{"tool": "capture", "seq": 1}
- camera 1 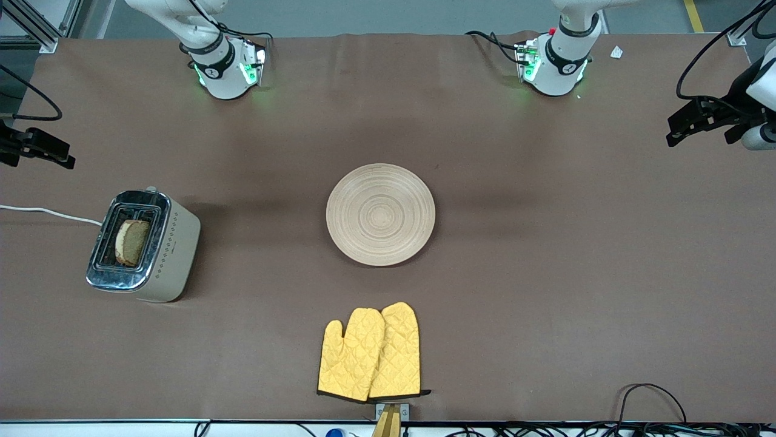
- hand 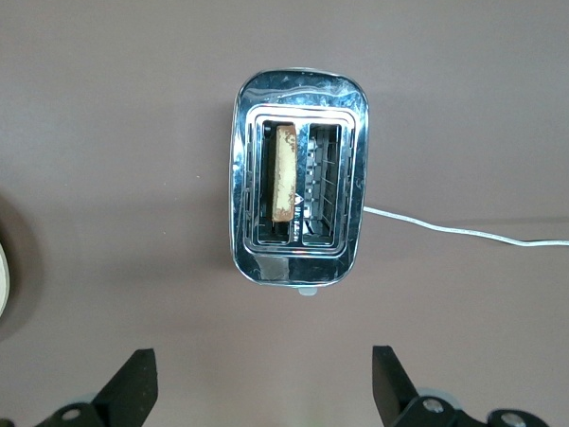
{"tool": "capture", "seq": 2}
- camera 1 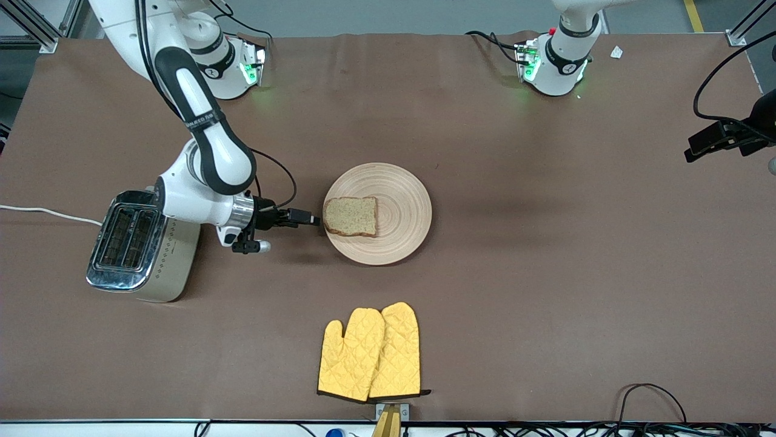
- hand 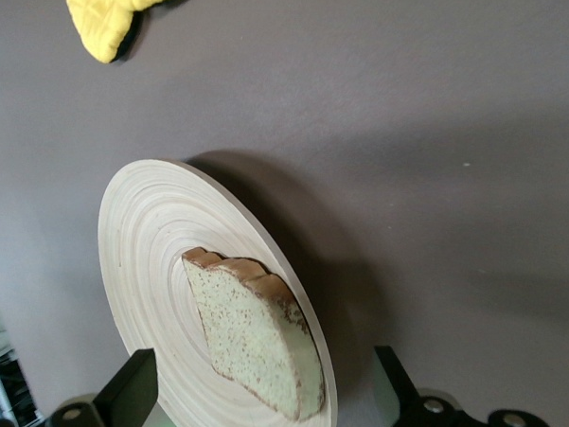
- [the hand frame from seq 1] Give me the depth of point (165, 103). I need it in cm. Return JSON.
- {"result_cm": 56.6}
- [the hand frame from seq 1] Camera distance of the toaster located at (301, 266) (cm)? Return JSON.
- {"result_cm": 43.2}
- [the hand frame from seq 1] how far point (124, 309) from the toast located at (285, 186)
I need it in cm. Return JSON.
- {"result_cm": 40.8}
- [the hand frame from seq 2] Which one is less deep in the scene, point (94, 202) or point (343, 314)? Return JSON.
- {"result": "point (343, 314)"}
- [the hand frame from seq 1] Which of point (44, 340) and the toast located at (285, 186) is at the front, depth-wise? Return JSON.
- {"result": "toast located at (285, 186)"}
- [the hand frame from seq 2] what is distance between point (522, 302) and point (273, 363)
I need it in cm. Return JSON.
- {"result_cm": 15.2}
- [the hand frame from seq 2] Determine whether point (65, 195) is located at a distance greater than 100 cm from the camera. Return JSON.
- {"result": false}
